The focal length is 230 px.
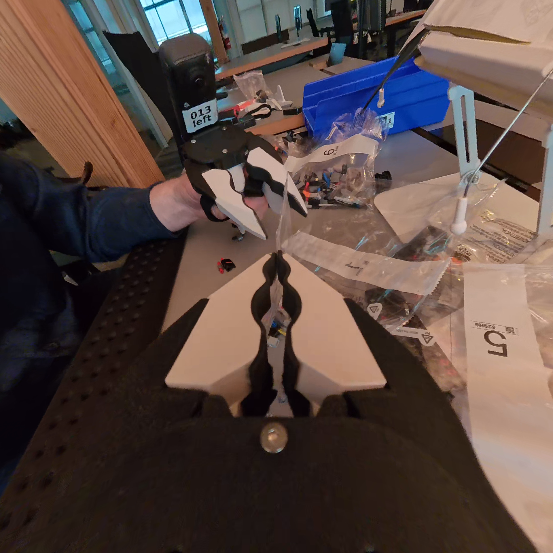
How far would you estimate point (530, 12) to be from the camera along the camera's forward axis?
150 mm

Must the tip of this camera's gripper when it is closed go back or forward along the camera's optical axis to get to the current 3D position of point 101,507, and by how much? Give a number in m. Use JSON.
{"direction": "back", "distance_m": 0.112}

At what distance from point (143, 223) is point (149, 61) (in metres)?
1.389

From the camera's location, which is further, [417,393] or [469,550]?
[417,393]

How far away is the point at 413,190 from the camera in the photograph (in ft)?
1.177

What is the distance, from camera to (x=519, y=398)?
0.476 ft

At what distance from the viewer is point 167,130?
4.234 meters

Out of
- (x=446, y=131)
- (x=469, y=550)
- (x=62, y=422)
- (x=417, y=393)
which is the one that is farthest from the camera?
(x=446, y=131)

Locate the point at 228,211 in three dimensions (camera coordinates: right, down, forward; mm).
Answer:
(-47, -63, 225)

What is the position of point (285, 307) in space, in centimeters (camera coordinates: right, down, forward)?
(0.5, 1.5, 11.3)

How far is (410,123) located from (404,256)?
1.371ft

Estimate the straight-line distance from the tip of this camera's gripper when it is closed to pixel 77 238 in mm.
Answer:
389

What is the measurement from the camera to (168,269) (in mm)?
355

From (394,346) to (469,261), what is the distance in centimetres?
22.8

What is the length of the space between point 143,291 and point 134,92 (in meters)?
4.628

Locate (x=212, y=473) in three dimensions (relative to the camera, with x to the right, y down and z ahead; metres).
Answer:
(-0.012, 0.037, 0.044)

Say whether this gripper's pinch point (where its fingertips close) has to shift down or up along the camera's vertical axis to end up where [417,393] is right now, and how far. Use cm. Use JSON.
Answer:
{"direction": "down", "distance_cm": 4.6}

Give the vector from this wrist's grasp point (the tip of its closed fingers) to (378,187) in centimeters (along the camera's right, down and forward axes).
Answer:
(16.4, -12.8, 22.2)

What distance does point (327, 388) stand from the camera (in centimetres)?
6.6

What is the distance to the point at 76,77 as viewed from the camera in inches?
20.94

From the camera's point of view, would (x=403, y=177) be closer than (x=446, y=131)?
Yes

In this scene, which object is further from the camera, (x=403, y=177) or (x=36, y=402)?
(x=403, y=177)

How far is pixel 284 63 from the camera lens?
4.981 ft

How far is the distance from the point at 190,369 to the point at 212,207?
0.234m

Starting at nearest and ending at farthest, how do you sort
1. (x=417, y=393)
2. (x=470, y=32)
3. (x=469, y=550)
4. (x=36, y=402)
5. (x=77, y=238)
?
(x=469, y=550) → (x=417, y=393) → (x=470, y=32) → (x=36, y=402) → (x=77, y=238)

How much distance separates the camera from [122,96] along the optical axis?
361.3 cm

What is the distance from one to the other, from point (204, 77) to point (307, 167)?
0.822ft
